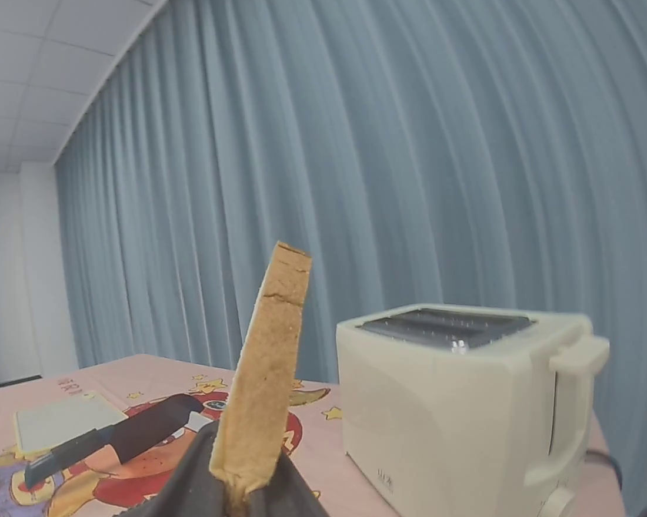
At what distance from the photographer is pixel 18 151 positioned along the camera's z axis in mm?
2232

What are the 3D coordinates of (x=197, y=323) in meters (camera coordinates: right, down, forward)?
(-0.629, 0.333, 1.434)

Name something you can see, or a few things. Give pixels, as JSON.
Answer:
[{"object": "crust", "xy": [263, 373]}]

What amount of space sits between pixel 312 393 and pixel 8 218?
4.230 meters

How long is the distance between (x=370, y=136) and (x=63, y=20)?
2.191 m

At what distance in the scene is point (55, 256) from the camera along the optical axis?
2704 millimetres

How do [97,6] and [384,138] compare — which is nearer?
[384,138]

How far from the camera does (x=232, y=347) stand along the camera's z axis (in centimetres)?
129.2

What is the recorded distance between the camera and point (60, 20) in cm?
122.0

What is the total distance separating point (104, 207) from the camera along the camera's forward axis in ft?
6.464

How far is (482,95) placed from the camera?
0.781 meters

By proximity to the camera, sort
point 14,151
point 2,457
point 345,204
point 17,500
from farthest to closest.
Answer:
point 14,151 → point 345,204 → point 2,457 → point 17,500

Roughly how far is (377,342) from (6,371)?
13.768 feet

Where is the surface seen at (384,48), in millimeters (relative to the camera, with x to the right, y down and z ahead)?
(228, -671, 898)

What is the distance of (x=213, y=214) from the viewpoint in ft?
4.324

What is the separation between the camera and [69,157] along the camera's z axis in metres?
2.506

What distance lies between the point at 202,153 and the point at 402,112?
945mm

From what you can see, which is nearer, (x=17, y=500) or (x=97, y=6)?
(x=17, y=500)
